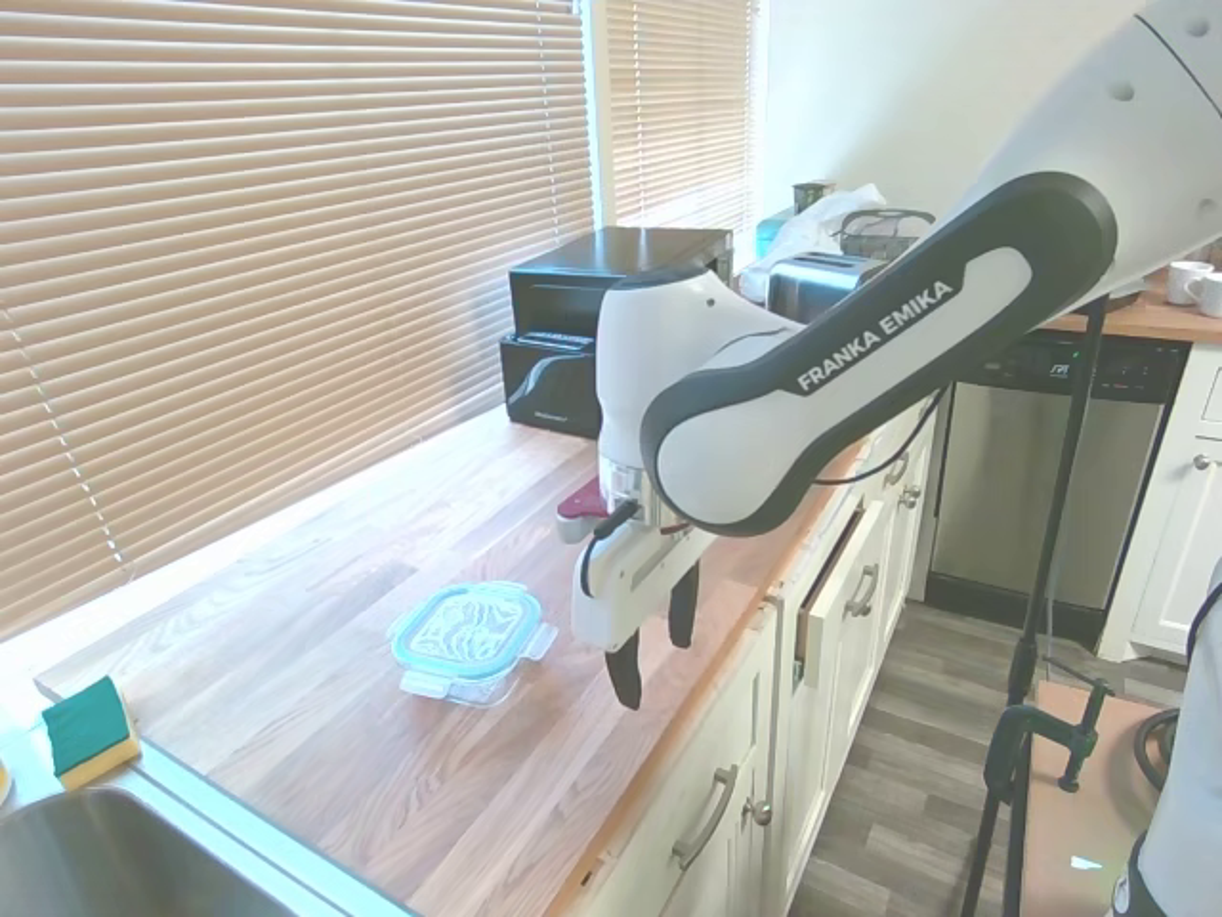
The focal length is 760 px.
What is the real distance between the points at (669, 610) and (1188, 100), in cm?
50.4
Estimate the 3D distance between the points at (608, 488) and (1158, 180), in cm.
36.3
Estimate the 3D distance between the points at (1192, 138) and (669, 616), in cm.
50.0
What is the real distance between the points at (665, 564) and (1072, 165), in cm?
37.0
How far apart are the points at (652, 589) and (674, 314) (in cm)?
21.3
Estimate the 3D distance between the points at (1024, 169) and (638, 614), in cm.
37.3
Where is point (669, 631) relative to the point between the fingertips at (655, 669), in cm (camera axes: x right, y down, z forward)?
1.4, -2.7, 2.9
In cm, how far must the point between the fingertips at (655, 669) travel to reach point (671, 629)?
4.2
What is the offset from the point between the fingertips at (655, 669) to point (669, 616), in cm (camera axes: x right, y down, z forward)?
1.3, -4.3, 2.1
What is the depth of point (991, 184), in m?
0.344
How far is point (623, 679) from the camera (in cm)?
61.3
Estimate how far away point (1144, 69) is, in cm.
32.3
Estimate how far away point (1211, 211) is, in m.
0.330
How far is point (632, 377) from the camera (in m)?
0.505
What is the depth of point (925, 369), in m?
0.357
